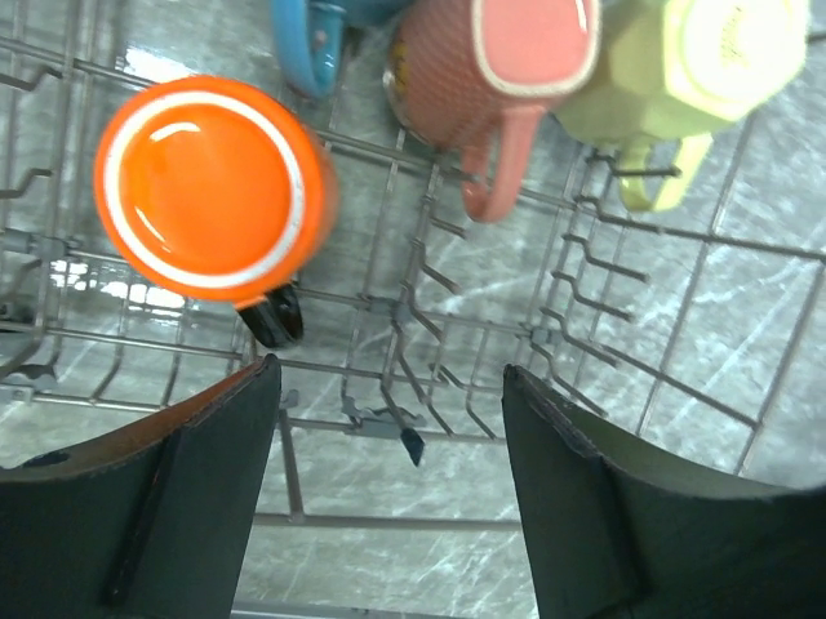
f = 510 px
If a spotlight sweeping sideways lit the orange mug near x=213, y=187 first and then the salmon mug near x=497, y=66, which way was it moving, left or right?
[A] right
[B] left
A
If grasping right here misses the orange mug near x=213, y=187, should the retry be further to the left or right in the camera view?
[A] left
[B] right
A
